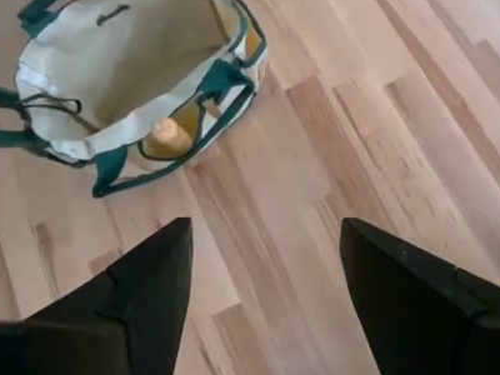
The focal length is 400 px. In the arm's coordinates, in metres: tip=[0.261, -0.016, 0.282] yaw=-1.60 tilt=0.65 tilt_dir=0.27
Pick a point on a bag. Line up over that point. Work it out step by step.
Bag: at (145, 55)
Spot straight below the gripper: (313, 258)
Gap right in the image ≈ -0.158 m
Gap up in the image ≈ 0.199 m
Image right, in the arm's axes = (cos(yaw), sin(yaw)) = (cos(-1.60), sin(-1.60)) = (-0.029, -1.000)
Image up, in the arm's axes = (-sin(yaw), cos(yaw)) = (1.000, -0.029)
Move = gap right * image right + gap up * image up = -0.158 * (-0.029, -1.000) + 0.199 * (1.000, -0.029) = (0.204, 0.152) m
Target = tip + move = (0.261, -0.016) + (0.204, 0.152) = (0.465, 0.136) m
Length of the move = sqrt(0.204^2 + 0.152^2) = 0.254 m
Lined up already (within 0.02 m)? 0.254 >= 0.02, so no
